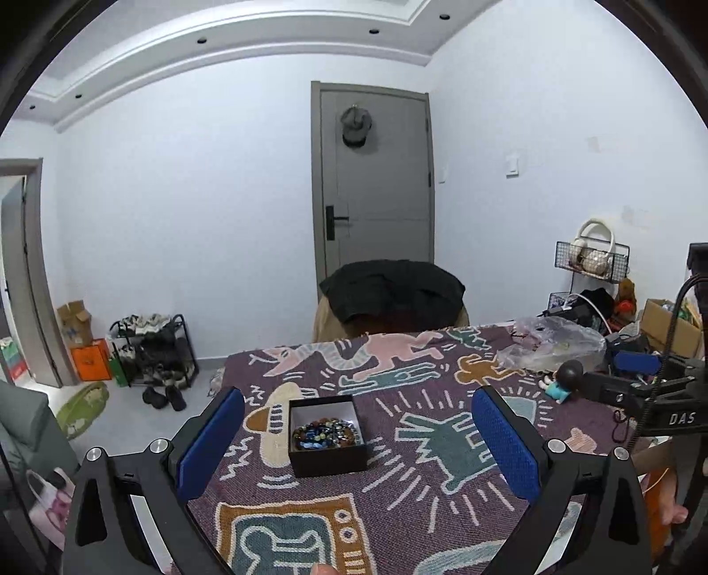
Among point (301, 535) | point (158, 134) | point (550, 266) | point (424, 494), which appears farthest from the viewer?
point (158, 134)

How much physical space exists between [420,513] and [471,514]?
0.067 m

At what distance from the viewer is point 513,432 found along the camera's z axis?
7.5 cm

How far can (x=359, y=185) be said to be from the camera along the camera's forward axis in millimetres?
1730

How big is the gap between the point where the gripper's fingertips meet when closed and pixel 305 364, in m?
0.519

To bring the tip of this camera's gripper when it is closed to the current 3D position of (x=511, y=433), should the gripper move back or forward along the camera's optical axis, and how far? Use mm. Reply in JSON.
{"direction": "back", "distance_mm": 55}

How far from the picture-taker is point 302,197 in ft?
5.520

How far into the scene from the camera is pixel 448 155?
1.570 meters

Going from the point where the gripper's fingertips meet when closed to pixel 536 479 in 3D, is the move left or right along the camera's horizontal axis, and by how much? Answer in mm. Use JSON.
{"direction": "right", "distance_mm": 54}

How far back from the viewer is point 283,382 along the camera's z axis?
21.83 inches

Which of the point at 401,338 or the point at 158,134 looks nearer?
the point at 401,338

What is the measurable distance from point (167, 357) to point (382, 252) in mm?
1719

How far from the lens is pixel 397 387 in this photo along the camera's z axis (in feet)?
1.751

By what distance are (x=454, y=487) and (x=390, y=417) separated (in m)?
0.180

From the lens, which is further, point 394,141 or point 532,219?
point 394,141

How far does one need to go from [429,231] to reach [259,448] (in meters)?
1.909

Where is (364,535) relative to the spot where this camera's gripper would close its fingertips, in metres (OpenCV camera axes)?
(0.010, 0.232, 0.105)

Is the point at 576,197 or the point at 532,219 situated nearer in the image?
the point at 576,197

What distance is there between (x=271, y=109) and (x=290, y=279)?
4.048 ft

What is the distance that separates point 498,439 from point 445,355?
59.0 cm

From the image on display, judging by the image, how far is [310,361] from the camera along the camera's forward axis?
63.8 centimetres

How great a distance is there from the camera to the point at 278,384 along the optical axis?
0.548 m

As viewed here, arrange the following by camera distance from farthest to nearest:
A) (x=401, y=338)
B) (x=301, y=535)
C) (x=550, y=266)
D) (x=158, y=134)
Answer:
1. (x=158, y=134)
2. (x=550, y=266)
3. (x=401, y=338)
4. (x=301, y=535)

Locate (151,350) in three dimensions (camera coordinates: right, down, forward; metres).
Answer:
(-1.459, 0.309, 1.523)

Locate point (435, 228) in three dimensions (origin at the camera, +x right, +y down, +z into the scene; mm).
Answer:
(591, -594, 1927)

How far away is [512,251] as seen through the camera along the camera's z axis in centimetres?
117.8

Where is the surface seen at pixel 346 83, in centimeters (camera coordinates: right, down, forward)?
(-6.9, -158.3, 144.4)
